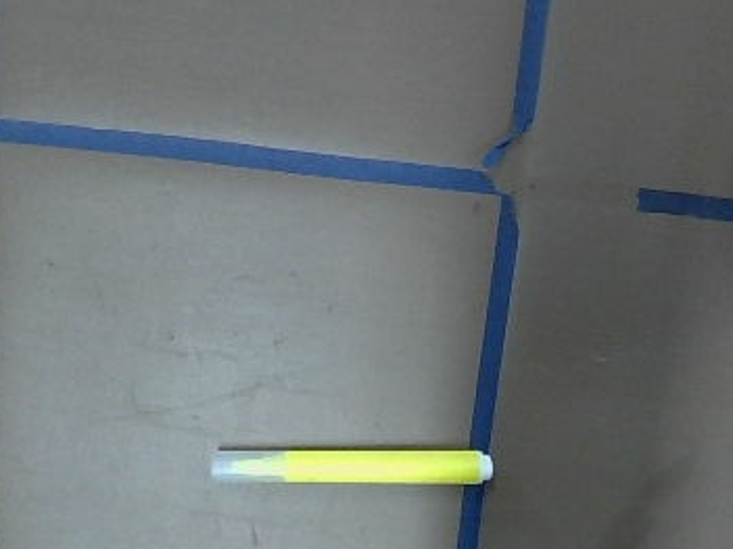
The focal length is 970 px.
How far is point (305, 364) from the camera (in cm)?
45.7
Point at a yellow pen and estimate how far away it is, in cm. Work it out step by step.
Pixel: (295, 464)
Opposite edges: (211, 466), (491, 466)
Size in pixels = 491 − 211 = 280 px
Actual size ≈ 13.5 cm
Depth = focal length × actual size ÷ size in pixels = 970 × 13.5 ÷ 280 = 46.8 cm
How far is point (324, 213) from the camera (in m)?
0.441
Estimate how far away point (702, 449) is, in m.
0.463
